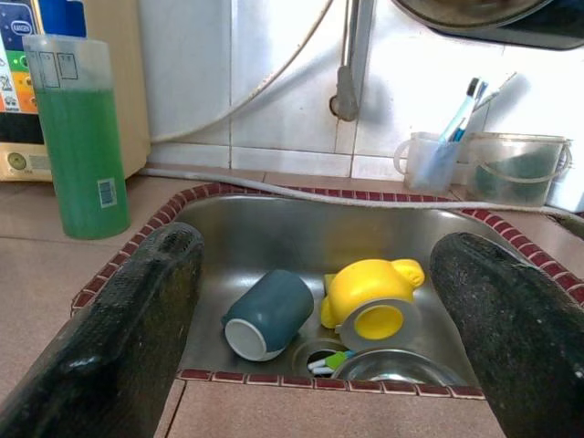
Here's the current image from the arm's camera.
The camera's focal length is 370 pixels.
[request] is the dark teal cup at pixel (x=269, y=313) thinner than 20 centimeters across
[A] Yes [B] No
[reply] [A]
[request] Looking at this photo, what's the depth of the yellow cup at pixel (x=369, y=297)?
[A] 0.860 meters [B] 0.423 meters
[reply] [B]
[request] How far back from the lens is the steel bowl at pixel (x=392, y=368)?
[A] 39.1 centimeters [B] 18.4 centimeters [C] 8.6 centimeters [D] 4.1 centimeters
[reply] [A]
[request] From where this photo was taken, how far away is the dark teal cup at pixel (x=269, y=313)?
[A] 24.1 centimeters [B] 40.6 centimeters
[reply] [B]
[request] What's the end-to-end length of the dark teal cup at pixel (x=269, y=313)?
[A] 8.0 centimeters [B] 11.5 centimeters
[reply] [B]
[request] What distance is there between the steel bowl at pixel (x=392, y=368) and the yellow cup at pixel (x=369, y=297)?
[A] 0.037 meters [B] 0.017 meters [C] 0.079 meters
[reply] [C]
